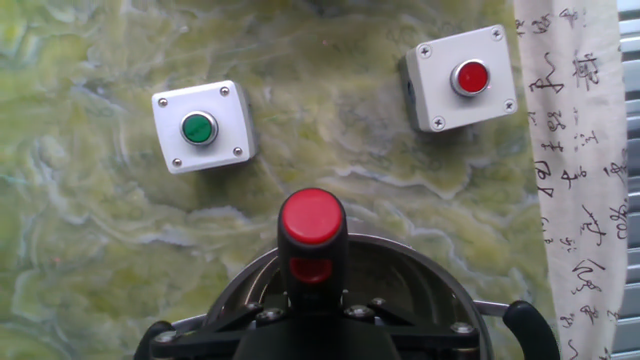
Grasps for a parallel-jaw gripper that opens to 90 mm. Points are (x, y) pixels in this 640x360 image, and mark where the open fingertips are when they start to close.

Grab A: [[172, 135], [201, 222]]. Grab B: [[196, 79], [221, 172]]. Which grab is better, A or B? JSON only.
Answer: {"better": "B", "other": "finger_hits_object"}

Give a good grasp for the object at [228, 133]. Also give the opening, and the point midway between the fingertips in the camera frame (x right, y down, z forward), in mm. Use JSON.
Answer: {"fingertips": [[156, 136], [256, 118]], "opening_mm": 90, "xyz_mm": [-103, -43, 401]}

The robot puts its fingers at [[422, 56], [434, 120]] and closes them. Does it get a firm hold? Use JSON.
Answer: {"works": false, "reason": "too_narrow"}

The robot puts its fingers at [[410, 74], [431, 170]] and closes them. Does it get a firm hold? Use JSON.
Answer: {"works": false, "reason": "finger_hits_object"}

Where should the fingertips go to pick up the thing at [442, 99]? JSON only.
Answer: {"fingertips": [[449, 29], [455, 134]]}

